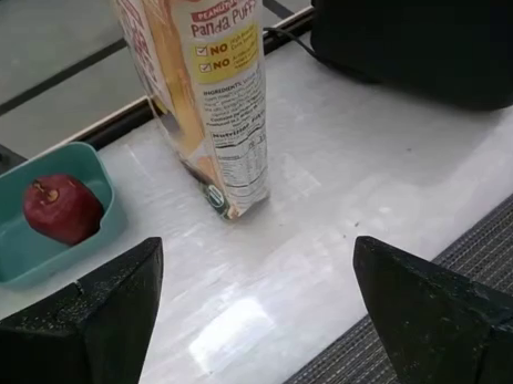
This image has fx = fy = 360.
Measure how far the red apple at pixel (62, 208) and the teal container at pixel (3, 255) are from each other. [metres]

0.125 metres.

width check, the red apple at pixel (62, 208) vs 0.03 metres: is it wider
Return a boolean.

True

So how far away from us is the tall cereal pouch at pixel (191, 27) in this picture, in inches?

6.6 inches.

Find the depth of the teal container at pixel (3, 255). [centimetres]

37.7 centimetres.

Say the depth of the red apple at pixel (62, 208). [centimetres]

31.2 centimetres.

